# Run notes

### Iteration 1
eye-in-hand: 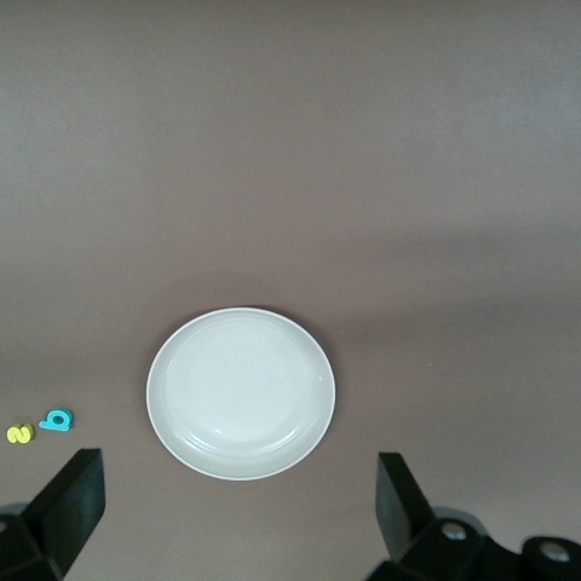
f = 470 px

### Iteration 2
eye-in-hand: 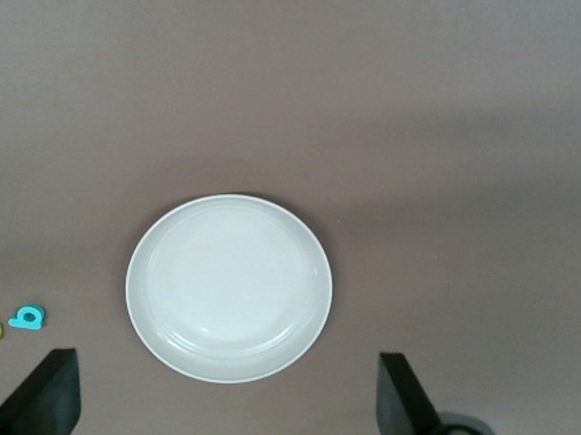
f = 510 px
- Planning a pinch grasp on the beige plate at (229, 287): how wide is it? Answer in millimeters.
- Roughly 201 mm.
